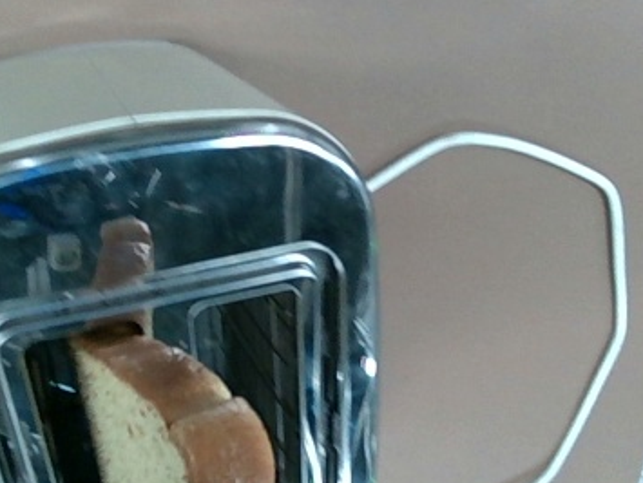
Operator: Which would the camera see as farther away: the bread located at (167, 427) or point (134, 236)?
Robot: point (134, 236)
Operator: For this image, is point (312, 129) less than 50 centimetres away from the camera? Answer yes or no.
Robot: yes
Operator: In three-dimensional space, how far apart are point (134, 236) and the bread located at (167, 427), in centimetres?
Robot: 7 centimetres
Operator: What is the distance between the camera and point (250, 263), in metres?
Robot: 0.22 metres
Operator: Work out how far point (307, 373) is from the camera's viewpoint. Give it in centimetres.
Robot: 25 centimetres
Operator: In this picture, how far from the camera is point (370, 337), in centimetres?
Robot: 25 centimetres
